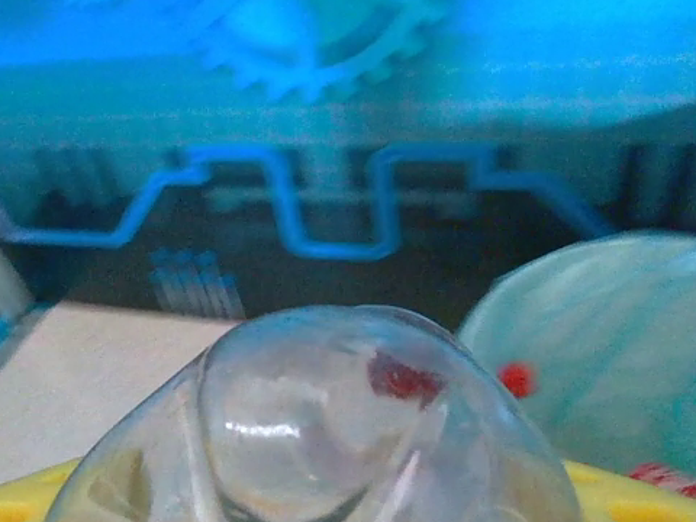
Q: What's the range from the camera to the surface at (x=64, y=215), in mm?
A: approx. 769 mm
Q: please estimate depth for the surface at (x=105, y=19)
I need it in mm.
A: approx. 558 mm
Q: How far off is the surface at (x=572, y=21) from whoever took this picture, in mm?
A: approx. 464 mm
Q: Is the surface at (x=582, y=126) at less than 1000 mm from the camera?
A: yes
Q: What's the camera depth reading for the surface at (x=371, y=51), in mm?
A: approx. 518 mm
